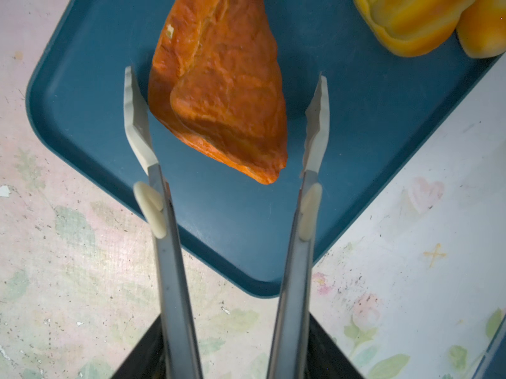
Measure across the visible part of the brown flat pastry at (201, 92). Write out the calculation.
Actual size ≈ 8.9 cm
Edges: (148, 92), (282, 92)
Size in pixels = 282 − 148 = 134 px
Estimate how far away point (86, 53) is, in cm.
16.3
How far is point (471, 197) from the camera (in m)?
0.213
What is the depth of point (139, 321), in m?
0.224
